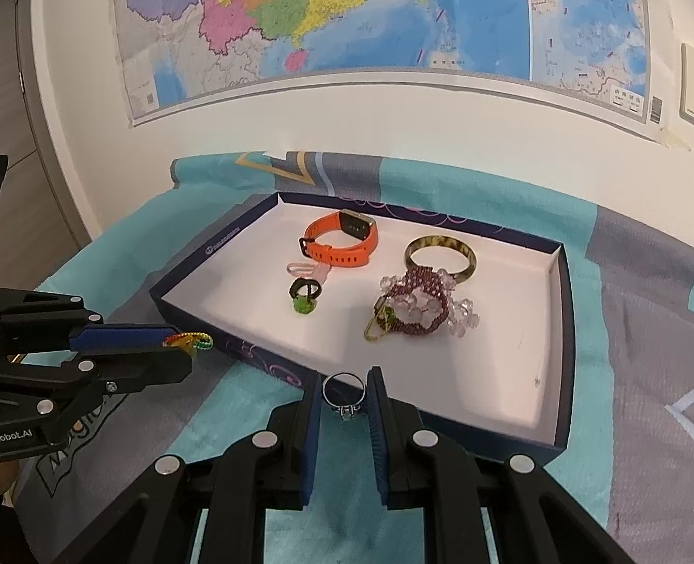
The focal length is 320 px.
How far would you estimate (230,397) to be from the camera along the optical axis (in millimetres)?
181

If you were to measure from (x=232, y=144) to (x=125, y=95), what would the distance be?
39.3 cm

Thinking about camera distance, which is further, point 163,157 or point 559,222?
point 163,157

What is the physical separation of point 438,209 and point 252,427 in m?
0.293

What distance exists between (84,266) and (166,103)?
0.358m

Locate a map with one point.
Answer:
(340,11)

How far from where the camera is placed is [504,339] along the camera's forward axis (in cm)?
19.5

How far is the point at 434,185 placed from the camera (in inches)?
13.21

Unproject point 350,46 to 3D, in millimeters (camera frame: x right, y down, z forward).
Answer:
(5, -273, 294)

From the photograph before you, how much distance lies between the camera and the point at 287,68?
0.343 m

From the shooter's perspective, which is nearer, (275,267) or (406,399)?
(406,399)

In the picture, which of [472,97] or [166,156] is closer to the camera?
[472,97]

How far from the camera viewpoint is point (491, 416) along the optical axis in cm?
15.4

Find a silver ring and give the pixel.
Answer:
[343, 392]

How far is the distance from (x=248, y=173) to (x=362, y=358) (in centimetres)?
37.6

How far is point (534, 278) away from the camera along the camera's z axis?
238 millimetres

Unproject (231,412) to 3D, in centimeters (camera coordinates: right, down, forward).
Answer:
(-7.1, 7.9, 17.3)

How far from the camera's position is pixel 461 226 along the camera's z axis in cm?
26.6

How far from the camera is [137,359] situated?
110 mm
